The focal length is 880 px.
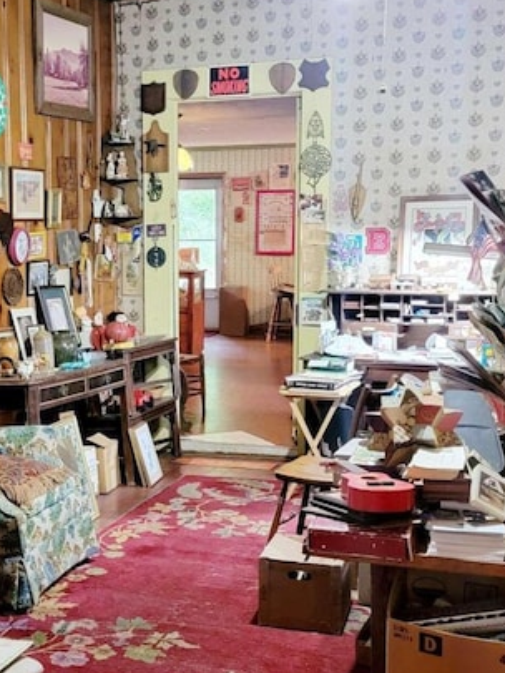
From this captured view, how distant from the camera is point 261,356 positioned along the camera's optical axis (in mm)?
10962

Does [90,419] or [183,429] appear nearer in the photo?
[90,419]

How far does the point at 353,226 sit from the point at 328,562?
3045 millimetres

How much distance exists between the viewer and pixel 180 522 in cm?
462

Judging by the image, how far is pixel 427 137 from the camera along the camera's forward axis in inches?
227

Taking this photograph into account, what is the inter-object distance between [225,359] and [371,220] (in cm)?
500

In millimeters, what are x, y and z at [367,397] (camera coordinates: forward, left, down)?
(5163, -661, 357)

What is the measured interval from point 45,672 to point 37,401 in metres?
1.69

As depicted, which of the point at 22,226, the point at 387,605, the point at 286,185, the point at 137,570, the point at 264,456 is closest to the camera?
the point at 387,605

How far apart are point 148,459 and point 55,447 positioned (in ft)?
4.46

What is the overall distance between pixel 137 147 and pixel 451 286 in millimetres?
2398

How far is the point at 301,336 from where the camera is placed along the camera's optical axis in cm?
609

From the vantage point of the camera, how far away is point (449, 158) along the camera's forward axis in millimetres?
5767

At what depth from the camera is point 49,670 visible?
118 inches

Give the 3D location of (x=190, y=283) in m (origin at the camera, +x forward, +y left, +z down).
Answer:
(8.53, 0.61, -0.52)

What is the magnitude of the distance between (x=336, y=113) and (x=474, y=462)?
3.64 meters

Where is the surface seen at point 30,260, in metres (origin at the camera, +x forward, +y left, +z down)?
(5.19, 1.33, -0.46)

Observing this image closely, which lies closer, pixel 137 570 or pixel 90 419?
pixel 137 570

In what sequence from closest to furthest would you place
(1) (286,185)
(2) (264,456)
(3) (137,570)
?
1. (3) (137,570)
2. (2) (264,456)
3. (1) (286,185)

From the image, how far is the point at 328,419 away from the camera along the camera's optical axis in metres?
4.79

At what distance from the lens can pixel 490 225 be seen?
2362mm

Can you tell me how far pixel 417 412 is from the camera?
288cm

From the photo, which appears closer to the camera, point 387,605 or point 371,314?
point 387,605
